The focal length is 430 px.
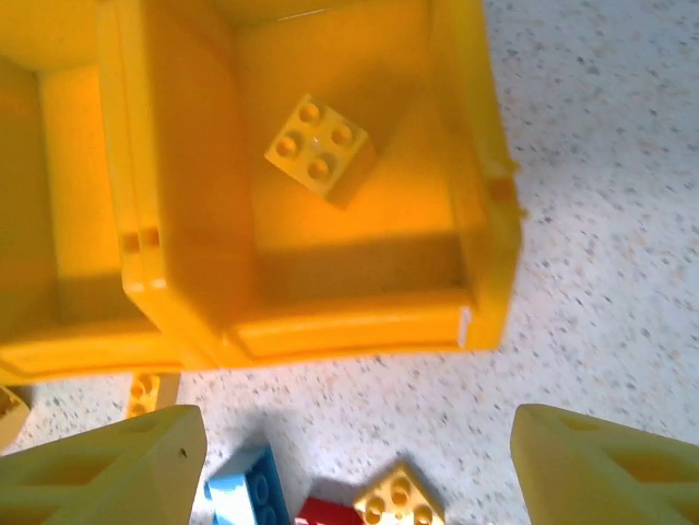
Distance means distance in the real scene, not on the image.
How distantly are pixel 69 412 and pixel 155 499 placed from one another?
219mm

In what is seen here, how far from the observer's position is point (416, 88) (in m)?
0.203

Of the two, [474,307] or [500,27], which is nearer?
[474,307]

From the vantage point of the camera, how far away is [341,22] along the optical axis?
0.687 ft

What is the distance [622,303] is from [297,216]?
0.510ft

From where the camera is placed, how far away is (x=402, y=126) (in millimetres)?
205

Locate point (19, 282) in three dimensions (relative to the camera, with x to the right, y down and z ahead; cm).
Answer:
(-17.0, 0.8, 21.6)

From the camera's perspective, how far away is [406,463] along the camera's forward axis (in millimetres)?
208

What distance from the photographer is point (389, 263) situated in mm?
206

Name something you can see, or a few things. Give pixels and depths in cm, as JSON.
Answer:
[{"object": "blue brick", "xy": [246, 492], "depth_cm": 19.0}]

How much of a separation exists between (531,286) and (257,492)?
0.162 meters

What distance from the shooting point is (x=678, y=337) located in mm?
185

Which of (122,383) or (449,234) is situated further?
(122,383)

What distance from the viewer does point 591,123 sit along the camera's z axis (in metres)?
0.191

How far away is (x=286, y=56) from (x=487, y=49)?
0.122 meters

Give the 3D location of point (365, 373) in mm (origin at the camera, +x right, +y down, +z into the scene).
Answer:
(7, 53, 211)

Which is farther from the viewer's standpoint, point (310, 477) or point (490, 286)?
point (310, 477)

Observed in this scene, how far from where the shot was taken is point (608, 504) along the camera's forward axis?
2.37 inches
